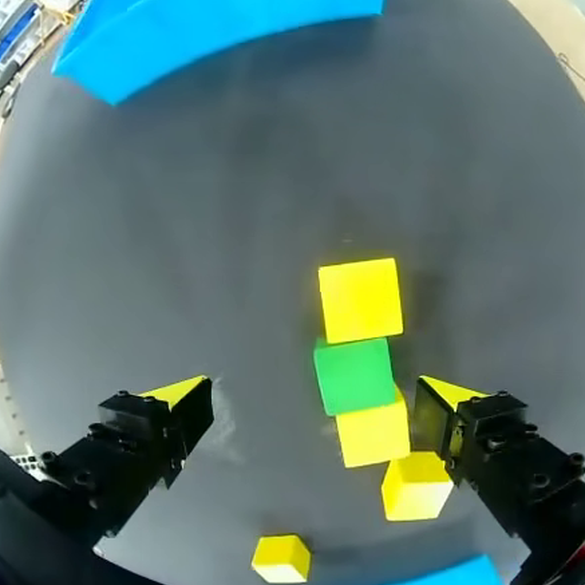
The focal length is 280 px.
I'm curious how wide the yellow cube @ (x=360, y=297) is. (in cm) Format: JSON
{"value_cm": 2.8}
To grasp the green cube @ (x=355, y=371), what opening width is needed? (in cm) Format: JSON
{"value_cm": 2.7}
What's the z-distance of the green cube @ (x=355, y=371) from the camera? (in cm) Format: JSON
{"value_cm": 10.3}
